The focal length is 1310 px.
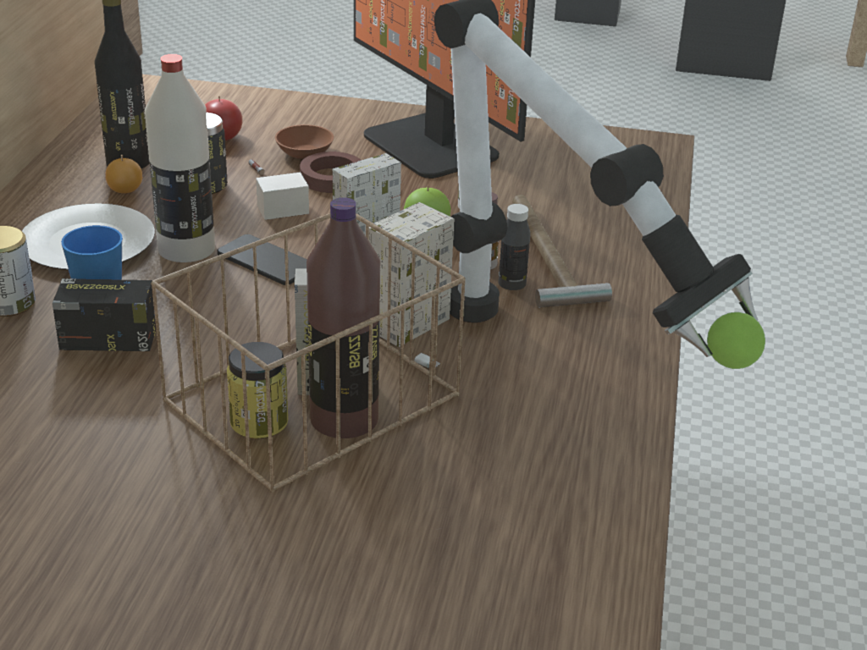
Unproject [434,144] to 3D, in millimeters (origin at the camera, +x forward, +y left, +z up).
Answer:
(2356, -2, 324)

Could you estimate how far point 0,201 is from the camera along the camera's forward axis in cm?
214.3

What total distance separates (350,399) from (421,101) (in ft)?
9.000

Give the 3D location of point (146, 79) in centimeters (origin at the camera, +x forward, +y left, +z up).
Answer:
(258.3, 56.6, 48.4)

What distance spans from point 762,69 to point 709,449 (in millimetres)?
2101

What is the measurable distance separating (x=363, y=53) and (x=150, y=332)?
2.934 metres

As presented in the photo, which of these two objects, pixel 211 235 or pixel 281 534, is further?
pixel 211 235

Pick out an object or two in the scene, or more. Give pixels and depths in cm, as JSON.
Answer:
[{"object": "bowl", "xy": [304, 140], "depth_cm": 235.3}, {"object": "hammer", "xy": [560, 270], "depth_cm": 197.2}]

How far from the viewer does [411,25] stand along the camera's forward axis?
7.542ft

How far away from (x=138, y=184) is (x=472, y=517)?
94.5 cm

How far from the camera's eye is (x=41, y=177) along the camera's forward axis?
2220 mm

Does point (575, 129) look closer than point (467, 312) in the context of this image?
Yes

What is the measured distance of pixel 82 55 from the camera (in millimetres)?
2415

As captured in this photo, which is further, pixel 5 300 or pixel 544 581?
pixel 5 300

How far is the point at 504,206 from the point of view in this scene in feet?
7.182

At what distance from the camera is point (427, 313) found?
6.062ft

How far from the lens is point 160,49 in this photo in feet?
14.896

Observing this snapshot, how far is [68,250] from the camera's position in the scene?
1803mm
